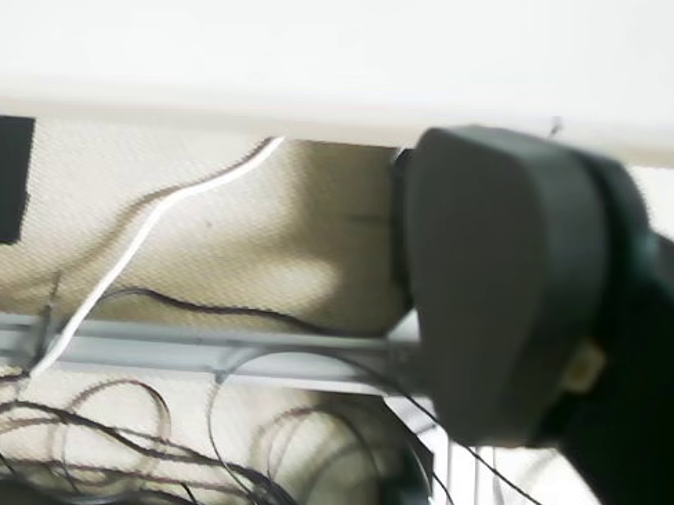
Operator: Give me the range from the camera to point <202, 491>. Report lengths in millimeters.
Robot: Approx. 844 millimeters
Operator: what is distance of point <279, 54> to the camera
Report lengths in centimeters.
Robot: Approx. 17.9 centimeters
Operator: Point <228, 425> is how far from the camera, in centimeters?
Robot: Approx. 86.5 centimeters
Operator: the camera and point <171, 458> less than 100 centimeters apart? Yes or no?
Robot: Yes
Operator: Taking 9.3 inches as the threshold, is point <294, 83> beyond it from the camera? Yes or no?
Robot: No
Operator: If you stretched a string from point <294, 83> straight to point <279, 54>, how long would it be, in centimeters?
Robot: Approx. 0.8 centimeters
